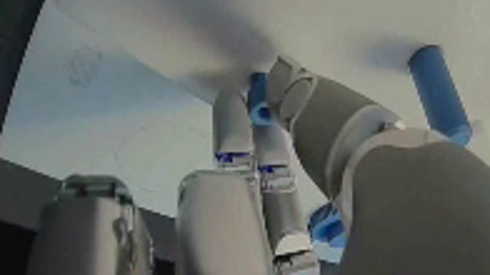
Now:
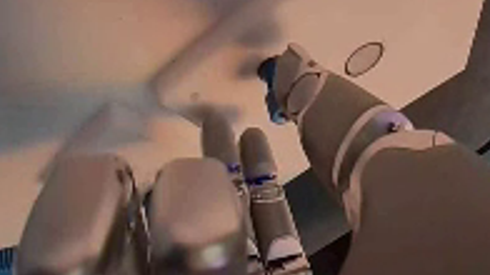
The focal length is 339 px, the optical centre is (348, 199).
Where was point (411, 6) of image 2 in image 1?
out of view
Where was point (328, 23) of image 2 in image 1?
out of view
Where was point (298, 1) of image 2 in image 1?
out of view
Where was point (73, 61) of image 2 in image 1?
[484, 97]
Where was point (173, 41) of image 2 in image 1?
out of view
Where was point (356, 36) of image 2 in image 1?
out of view
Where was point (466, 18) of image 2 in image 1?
out of view
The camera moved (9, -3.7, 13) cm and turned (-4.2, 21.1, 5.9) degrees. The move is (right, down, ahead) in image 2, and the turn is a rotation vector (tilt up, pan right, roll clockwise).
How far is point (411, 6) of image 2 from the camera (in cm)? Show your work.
Same point in image 1: out of view, so can't triangulate
Depth ≈ 15.0 cm
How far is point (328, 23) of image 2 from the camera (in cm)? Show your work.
Same point in image 1: out of view, so can't triangulate
Depth ≈ 13.1 cm
